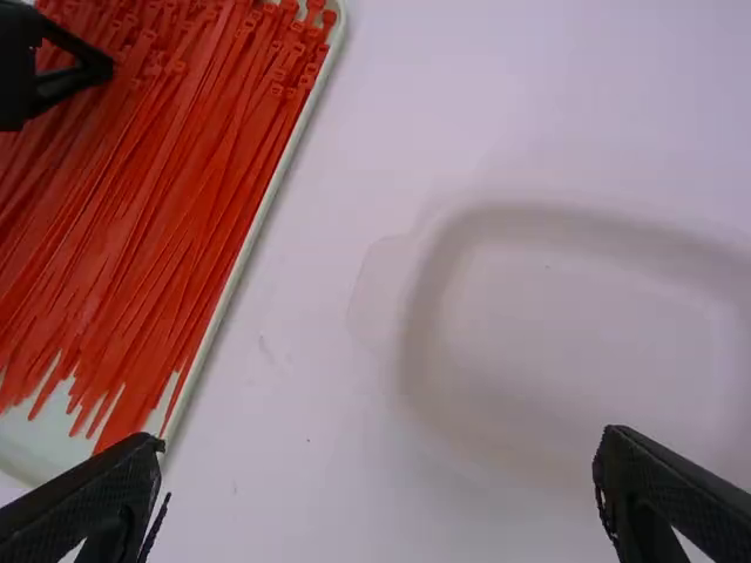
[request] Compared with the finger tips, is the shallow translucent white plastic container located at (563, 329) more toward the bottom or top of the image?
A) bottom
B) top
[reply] B
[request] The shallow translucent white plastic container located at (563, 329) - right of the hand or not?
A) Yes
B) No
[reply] A
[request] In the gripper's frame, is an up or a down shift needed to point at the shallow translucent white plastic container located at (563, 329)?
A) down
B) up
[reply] A
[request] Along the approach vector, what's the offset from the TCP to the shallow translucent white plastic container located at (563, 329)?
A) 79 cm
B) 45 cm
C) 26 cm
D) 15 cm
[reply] D
